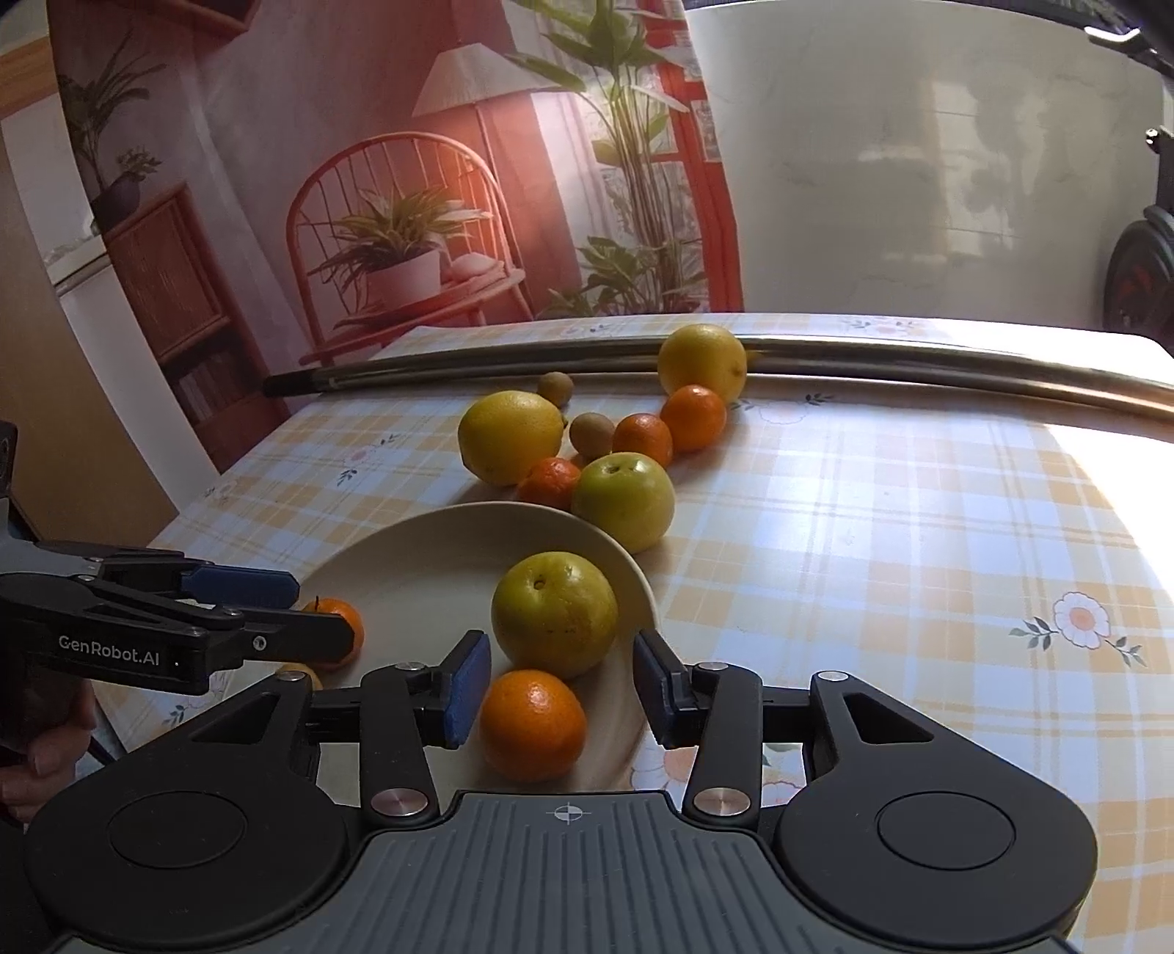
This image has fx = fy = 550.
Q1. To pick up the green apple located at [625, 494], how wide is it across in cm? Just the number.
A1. 4.6

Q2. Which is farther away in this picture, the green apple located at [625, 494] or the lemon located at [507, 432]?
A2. lemon

